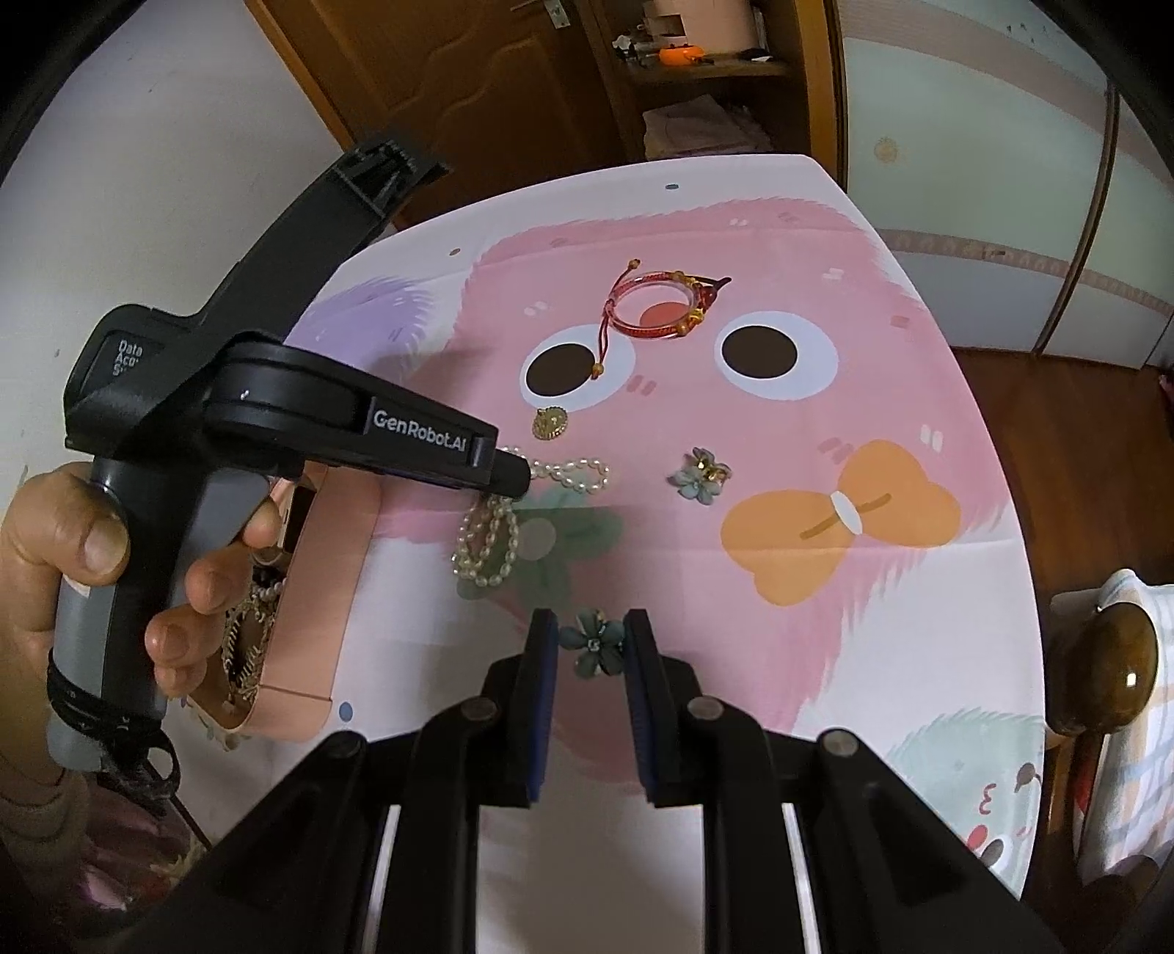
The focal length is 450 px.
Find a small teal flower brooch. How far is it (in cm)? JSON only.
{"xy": [698, 481], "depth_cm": 19.6}
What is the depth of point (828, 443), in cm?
18.6
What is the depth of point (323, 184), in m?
0.08
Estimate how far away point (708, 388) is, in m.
0.22
